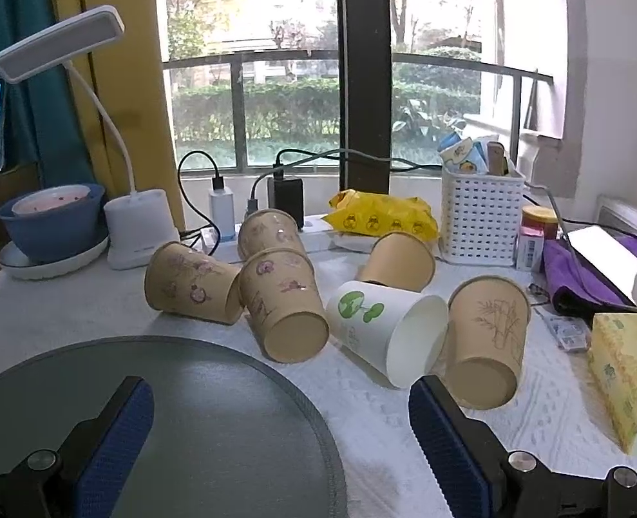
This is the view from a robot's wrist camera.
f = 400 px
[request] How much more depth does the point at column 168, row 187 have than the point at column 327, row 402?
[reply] 26.0 cm
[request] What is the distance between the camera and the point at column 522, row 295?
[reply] 28.1 cm
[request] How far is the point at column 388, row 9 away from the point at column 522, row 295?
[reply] 44.8 cm
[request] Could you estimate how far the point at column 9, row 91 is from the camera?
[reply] 46.4 cm
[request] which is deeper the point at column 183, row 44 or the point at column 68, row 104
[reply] the point at column 183, row 44
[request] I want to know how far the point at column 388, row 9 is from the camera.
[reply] 49.3 cm
